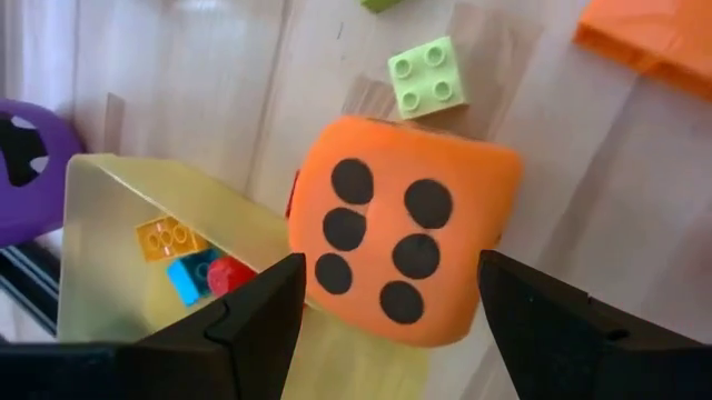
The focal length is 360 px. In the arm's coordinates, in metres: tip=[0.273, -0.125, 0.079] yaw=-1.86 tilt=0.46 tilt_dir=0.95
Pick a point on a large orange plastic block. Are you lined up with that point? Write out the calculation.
Large orange plastic block: at (406, 189)
Going straight down, the gripper lands at: (410, 249)
Offset right in the picture ≈ -0.002 m
Offset up in the picture ≈ 0.020 m
Picture right, in the arm's axes = (cos(yaw), sin(yaw)) = (cos(-1.86), sin(-1.86)) = (-0.285, -0.958)
Picture up, in the arm's axes = (-sin(yaw), cos(yaw)) = (0.958, -0.285)
Move = offset right × picture right + offset up × picture up = -0.002 × (-0.285, -0.958) + 0.020 × (0.958, -0.285) = (0.020, -0.004) m
Goal = tip + move = (0.273, -0.125) + (0.020, -0.004) = (0.293, -0.129) m
Distance to move = √(0.020² + (-0.004)²) = 0.02040 m
Lined up (within 0.02 m)? 0.02040 ≥ 0.02, so no
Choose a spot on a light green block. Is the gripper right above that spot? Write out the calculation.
Light green block: at (424, 68)
Going straight down, the gripper lands at: (410, 249)
Offset right in the picture ≈ -0.013 m (measured parallel to the ground, though from here the point appears right of the landing spot)
Offset up in the picture ≈ 0.069 m
Picture right, in the arm's axes = (cos(yaw), sin(yaw)) = (cos(-1.86), sin(-1.86)) = (-0.285, -0.958)
Picture up, in the arm's axes = (-sin(yaw), cos(yaw)) = (0.958, -0.285)
Move = offset right × picture right + offset up × picture up = -0.013 × (-0.285, -0.958) + 0.069 × (0.958, -0.285) = (0.070, -0.007) m
Goal = tip + move = (0.273, -0.125) + (0.070, -0.007) = (0.343, -0.132) m
Distance to move = √(0.070² + (-0.007)²) = 0.070 m
Lined up (within 0.02 m)? 0.070 ≥ 0.02, so no
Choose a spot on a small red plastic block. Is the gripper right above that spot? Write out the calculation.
Small red plastic block: at (230, 273)
Going straight down, the gripper lands at: (410, 249)
Offset right in the picture ≈ -0.127 m
Offset up in the picture ≈ -0.047 m
Picture right, in the arm's axes = (cos(yaw), sin(yaw)) = (cos(-1.86), sin(-1.86)) = (-0.285, -0.958)
Picture up, in the arm's axes = (-sin(yaw), cos(yaw)) = (0.958, -0.285)
Move = offset right × picture right + offset up × picture up = -0.127 × (-0.285, -0.958) + (-0.047) × (0.958, -0.285) = (-0.009, 0.135) m
Goal = tip + move = (0.273, -0.125) + (-0.009, 0.135) = (0.264, 0.010) m
Distance to move = √((-0.009)² + 0.135²) = 0.135 m
Lined up (within 0.02 m)? 0.135 ≥ 0.02, so no
